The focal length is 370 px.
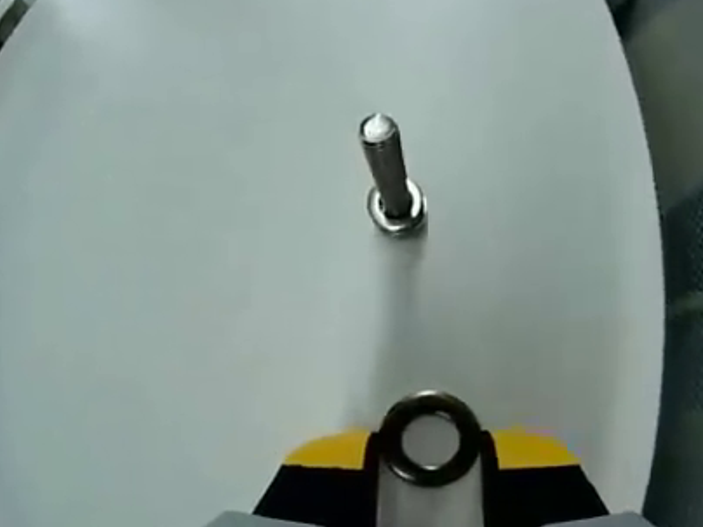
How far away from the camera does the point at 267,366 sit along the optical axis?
143 millimetres

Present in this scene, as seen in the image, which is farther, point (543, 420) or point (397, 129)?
point (543, 420)

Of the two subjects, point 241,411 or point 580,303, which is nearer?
point 580,303

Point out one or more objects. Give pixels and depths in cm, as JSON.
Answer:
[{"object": "white tabletop", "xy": [192, 246], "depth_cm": 16.2}, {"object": "washer", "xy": [427, 440], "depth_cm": 12.4}]

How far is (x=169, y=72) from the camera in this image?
0.197 metres

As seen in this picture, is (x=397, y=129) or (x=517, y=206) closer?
(x=397, y=129)

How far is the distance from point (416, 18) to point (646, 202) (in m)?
0.150

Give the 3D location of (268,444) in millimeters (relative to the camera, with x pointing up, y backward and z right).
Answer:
(-73, -137, -37)

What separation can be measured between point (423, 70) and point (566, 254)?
0.107 metres

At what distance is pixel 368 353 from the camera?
135 millimetres

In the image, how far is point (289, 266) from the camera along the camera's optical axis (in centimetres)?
14.9

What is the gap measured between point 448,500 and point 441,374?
0.052 m

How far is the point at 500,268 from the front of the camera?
131 mm

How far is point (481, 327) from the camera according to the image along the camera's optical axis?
128 mm

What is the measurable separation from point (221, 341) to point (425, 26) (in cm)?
18.2

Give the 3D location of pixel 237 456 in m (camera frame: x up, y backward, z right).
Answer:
(-0.081, -0.138, -0.053)

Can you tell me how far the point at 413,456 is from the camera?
0.405 ft

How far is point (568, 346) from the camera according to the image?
4.69 inches
